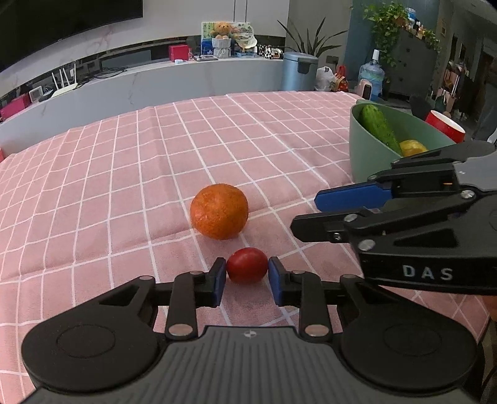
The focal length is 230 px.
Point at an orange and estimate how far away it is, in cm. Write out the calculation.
Pixel: (220, 208)
Edge pixels: (190, 211), (248, 211)
Size in the image = 248 - 190 = 58 px
Physical size ≈ 4.7 cm
Depth = focal length · physical size / size in the image = 230 · 4.7 / 58 = 18.6 cm
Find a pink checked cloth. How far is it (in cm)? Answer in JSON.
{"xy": [95, 202], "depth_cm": 22.0}
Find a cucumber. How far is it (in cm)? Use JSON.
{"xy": [371, 118], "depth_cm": 24.5}
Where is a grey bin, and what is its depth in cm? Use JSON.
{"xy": [299, 66], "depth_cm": 130.3}
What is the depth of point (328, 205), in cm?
18.0
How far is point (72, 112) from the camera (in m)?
1.111
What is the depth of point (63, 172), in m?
0.257
